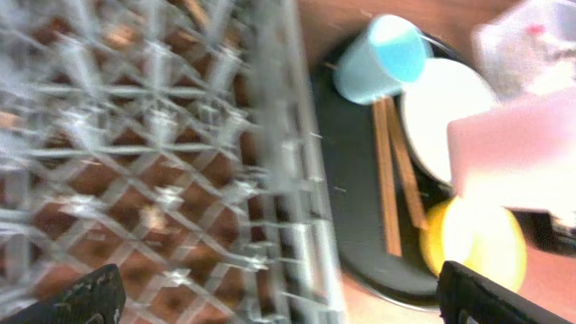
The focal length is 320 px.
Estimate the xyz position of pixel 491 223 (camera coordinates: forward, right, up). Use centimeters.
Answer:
(41.3, 26.0, -7.9)

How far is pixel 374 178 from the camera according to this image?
392 millimetres

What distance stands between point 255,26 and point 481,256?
1.292 feet

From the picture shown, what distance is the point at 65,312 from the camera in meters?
0.07

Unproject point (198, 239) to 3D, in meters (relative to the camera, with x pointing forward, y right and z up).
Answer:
(0.297, -0.082, -0.072)

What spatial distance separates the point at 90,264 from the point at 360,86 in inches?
12.49

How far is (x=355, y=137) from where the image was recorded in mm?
394

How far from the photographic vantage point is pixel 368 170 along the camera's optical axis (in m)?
0.39

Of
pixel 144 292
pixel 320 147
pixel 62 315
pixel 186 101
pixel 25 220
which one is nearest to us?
pixel 62 315

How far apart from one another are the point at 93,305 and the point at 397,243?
1.180 ft

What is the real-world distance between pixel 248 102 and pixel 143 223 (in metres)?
0.16

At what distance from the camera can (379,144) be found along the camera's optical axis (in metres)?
0.41

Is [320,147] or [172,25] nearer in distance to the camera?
[172,25]

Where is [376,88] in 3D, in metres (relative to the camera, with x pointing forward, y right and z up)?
(0.358, 0.097, 0.081)

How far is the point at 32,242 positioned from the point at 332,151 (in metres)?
0.29

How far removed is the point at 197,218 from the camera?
11.77 inches

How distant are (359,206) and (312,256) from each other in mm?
136

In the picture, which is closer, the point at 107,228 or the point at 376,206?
the point at 107,228

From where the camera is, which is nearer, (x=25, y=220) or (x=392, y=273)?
(x=25, y=220)

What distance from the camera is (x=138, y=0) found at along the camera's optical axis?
12.21 inches

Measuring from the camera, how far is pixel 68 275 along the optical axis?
25.1 centimetres

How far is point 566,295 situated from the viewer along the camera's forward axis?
0.50 meters

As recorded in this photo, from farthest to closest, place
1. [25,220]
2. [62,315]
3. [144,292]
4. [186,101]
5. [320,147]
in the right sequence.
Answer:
1. [320,147]
2. [186,101]
3. [144,292]
4. [25,220]
5. [62,315]
